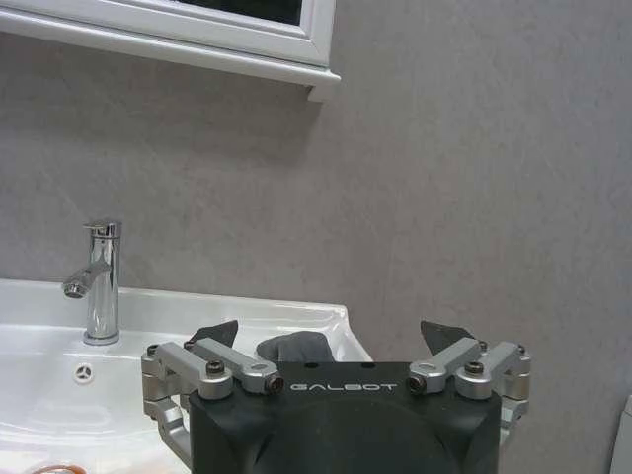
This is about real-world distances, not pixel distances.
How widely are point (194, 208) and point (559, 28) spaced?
2.571 ft

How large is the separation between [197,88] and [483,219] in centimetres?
59.1

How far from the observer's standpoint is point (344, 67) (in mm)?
690

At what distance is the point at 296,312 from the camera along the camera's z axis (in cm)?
69.6

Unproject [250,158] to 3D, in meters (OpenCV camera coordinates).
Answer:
(-0.108, -0.143, 0.679)

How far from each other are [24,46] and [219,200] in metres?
0.380

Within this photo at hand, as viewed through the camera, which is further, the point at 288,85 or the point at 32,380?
the point at 288,85

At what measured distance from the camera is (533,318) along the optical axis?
814mm

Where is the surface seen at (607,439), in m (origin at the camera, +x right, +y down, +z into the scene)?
(0.674, 0.456, 0.875)

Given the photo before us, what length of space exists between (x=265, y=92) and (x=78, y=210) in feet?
1.225

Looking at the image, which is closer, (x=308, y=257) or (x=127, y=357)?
(x=127, y=357)

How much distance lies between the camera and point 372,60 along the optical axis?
69.8 centimetres

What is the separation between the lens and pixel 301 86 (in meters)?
0.680

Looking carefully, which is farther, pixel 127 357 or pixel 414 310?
pixel 414 310

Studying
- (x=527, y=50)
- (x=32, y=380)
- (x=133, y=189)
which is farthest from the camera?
(x=527, y=50)

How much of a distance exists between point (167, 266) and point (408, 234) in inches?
17.65

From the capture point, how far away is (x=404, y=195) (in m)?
0.736

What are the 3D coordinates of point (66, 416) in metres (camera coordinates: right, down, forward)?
(-0.341, 0.245, 0.532)

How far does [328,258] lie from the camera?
0.724 m

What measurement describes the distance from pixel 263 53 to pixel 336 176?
244mm

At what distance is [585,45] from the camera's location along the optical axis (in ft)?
2.509

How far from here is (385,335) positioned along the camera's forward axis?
0.761 metres

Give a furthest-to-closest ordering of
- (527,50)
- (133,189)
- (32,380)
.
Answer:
(527,50)
(133,189)
(32,380)
